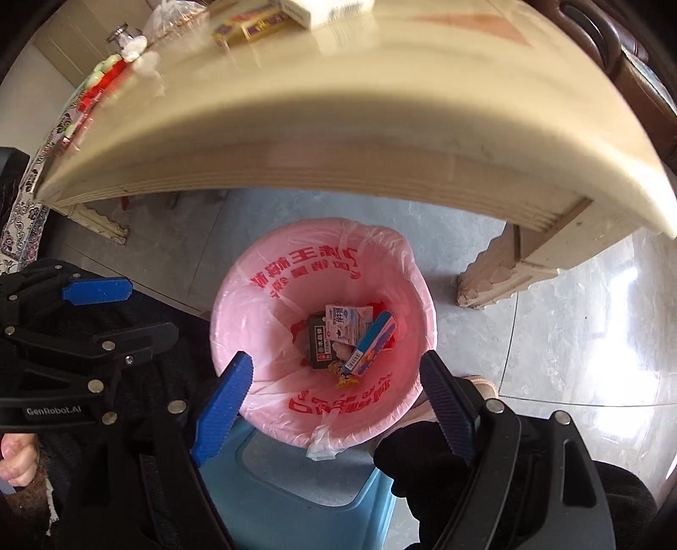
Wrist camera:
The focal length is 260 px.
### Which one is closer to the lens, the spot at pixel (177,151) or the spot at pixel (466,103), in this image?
The spot at pixel (466,103).

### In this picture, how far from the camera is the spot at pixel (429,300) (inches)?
Approx. 10.0 inches.

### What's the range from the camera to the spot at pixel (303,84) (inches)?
Approx. 4.0 inches.

